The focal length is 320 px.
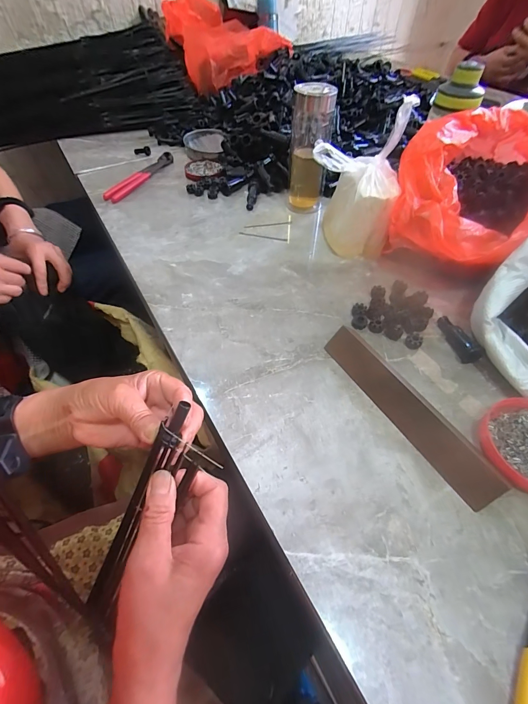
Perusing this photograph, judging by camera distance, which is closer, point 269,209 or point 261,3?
point 269,209

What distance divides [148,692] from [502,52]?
164.2cm

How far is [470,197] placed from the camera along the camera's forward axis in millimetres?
483

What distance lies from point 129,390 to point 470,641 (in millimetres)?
328

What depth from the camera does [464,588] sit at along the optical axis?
25.7cm

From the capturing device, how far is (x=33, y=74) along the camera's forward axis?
0.917 meters

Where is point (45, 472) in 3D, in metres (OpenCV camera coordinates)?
(-0.724, 0.399, 1.061)

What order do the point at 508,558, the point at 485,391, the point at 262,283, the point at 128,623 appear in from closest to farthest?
the point at 128,623
the point at 508,558
the point at 485,391
the point at 262,283

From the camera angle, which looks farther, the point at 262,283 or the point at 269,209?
the point at 269,209

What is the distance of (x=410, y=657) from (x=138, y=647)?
0.188 m

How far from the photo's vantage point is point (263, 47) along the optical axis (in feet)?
2.903

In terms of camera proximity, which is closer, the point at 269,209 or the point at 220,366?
the point at 220,366

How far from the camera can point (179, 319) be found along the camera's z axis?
434mm

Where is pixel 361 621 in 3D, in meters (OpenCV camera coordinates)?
(0.073, 0.202, 0.244)

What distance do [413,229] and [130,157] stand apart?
0.662m

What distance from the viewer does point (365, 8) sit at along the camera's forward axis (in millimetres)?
1485

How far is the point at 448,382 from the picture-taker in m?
0.376

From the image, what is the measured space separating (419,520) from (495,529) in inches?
2.50

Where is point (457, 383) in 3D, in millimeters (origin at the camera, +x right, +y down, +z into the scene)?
(221, 36, 376)

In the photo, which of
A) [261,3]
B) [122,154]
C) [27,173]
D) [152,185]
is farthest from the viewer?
[27,173]

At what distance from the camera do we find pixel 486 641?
0.781 feet

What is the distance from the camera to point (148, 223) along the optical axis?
586 millimetres

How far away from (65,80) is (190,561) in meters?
1.219
